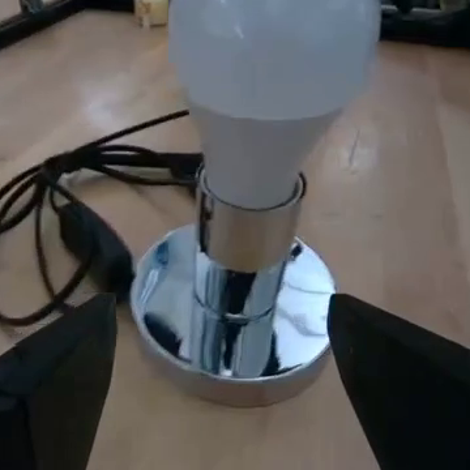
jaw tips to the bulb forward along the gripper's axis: 7 mm
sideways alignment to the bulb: right: 10 mm
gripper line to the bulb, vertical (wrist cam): up: 61 mm
